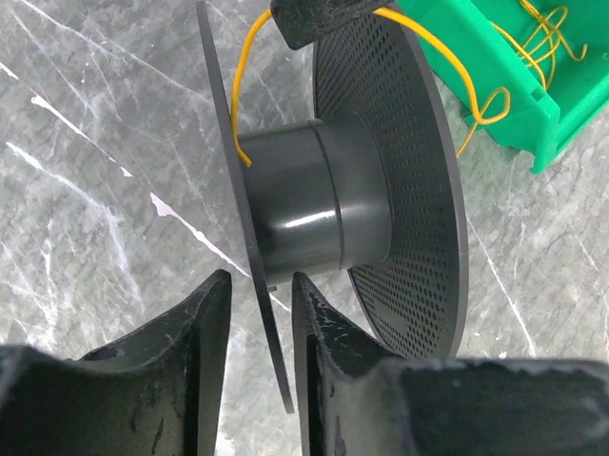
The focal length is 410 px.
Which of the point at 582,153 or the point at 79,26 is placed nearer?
the point at 79,26

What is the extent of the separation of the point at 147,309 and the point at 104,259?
0.05m

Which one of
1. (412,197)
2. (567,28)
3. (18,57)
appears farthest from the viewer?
(567,28)

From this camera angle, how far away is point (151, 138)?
30.5 cm

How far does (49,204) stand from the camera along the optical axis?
29.6 centimetres

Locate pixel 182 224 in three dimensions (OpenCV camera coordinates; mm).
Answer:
(-94, -3, 309)

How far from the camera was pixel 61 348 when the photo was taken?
298mm

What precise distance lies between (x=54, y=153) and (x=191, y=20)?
0.476ft

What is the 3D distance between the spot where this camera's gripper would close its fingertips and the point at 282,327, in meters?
0.18

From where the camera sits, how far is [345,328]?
3.65 inches

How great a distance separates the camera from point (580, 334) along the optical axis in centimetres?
35.1

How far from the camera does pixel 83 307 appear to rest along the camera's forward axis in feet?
0.98

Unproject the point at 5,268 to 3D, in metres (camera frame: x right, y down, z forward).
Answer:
(-0.225, 0.030, 0.292)

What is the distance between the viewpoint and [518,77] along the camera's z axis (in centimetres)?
25.6

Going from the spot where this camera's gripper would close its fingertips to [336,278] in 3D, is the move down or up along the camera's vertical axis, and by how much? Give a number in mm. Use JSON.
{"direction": "down", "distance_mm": 22}

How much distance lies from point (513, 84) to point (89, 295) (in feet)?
1.07

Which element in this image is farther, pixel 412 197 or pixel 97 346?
pixel 97 346

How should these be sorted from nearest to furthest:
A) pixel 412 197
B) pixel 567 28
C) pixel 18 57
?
1. pixel 412 197
2. pixel 18 57
3. pixel 567 28

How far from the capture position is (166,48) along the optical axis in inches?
12.04

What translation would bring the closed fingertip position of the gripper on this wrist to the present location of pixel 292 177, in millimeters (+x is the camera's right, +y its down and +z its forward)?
(11, -40, 30)

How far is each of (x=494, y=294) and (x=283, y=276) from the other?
0.22 metres

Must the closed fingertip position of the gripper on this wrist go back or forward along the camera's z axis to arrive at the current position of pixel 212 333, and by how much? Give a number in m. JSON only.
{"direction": "back", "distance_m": 0.037}

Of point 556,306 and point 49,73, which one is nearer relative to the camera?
point 49,73

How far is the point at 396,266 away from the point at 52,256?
0.837ft

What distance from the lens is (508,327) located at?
34.3 centimetres

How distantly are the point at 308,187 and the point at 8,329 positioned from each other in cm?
27.0

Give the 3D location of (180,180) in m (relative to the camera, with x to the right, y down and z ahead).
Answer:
(-0.095, -0.037, 0.308)
